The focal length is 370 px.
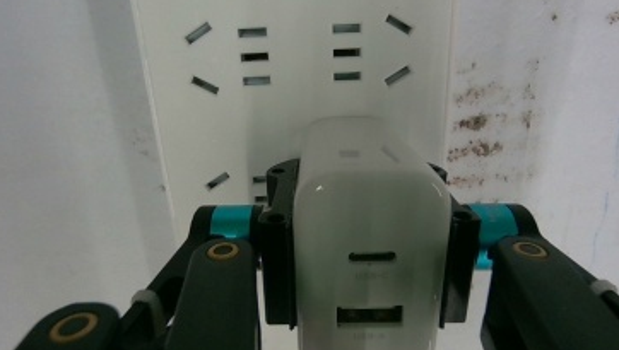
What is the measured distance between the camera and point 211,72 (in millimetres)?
101

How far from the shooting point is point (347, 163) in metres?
0.072

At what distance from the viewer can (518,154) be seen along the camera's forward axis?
0.143 metres

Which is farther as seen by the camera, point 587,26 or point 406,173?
point 587,26

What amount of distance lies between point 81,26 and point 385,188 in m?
0.115

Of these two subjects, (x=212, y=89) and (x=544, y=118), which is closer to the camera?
(x=212, y=89)

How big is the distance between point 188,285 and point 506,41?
129mm

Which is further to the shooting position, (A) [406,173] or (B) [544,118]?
(B) [544,118]

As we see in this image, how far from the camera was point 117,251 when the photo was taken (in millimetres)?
150

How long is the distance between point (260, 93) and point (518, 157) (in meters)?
0.105

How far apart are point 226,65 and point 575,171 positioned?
0.140 m

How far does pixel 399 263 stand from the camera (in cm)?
7.5

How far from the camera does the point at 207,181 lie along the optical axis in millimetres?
112

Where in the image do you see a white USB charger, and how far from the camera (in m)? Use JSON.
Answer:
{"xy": [371, 246], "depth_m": 0.074}

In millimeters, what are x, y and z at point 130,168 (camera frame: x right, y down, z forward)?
(-66, -3, 138)

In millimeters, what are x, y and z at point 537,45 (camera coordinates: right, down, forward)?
(81, -46, 130)

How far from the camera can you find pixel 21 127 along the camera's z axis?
131 mm

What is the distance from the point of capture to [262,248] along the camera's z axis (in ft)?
0.256
